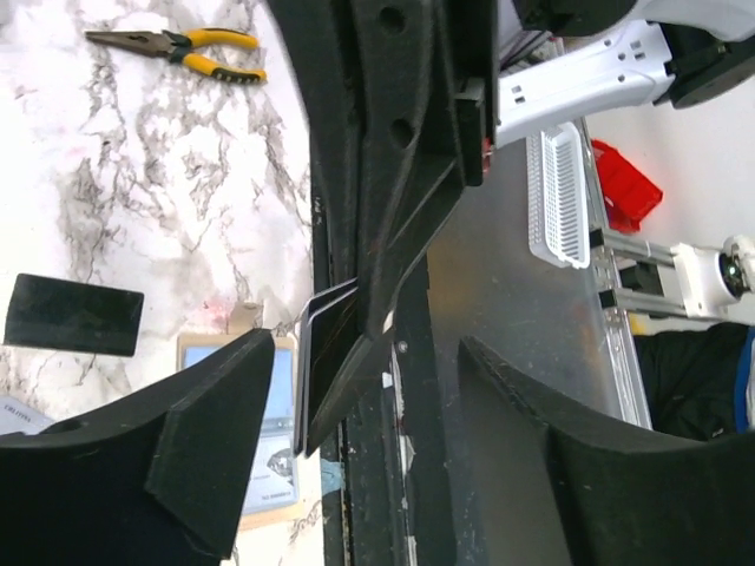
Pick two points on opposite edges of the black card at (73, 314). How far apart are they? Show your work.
True size: about 5.1 cm
Edges: (68, 350), (79, 284)
Size in the image = sqrt((79 - 68)^2 + (350 - 284)^2) = 67 px
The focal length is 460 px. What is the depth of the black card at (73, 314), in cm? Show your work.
Distance = focal length * true size / size in the image = 460 * 5.1 / 67 = 35.0 cm
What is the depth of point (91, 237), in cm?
36.8
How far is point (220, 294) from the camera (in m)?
0.42
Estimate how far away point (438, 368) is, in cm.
53.7
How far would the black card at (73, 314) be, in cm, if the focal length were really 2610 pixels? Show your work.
Distance = focal length * true size / size in the image = 2610 * 5.1 / 67 = 198.7 cm
